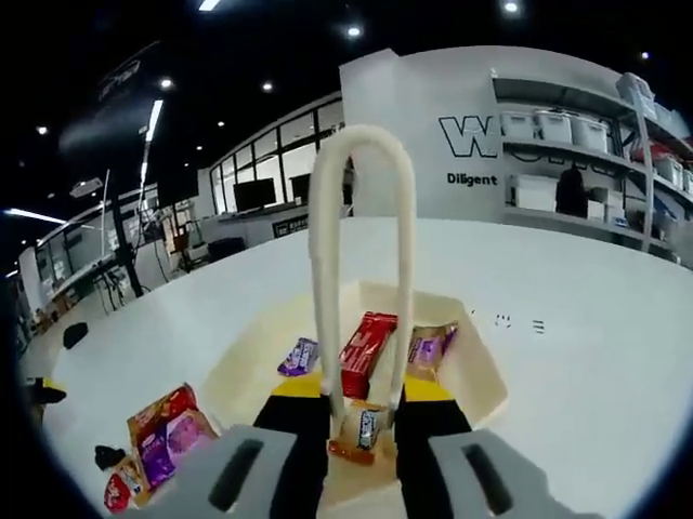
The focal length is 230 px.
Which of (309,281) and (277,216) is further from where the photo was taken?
(277,216)

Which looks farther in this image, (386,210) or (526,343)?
(386,210)

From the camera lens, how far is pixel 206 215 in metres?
4.698

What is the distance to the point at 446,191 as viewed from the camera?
2.098 metres

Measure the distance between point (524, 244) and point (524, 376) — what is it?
1.397 ft

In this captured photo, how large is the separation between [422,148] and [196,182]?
240.9cm

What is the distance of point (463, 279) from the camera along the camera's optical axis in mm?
307

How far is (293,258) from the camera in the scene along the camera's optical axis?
1.582 feet

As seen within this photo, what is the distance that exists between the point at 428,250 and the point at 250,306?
342mm

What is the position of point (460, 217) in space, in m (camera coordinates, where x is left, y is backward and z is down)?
(-1.046, -2.116, -0.560)

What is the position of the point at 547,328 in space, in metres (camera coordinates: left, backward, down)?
(-0.199, -0.174, 0.059)

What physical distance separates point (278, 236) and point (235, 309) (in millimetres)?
1799

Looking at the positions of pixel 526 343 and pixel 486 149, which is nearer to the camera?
pixel 526 343

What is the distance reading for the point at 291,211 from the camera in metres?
2.014

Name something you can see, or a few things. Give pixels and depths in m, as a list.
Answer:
- small wrapped snack bar (360, 429): 0.104 m
- purple-and-tan packet (430, 348): 0.151 m
- purple packet (300, 355): 0.171 m
- red wrapped bar (366, 350): 0.165 m
- tray (476, 378): 0.122 m

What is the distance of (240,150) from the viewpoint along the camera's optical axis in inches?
159.01

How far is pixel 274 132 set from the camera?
344.3 centimetres

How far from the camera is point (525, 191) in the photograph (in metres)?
1.305
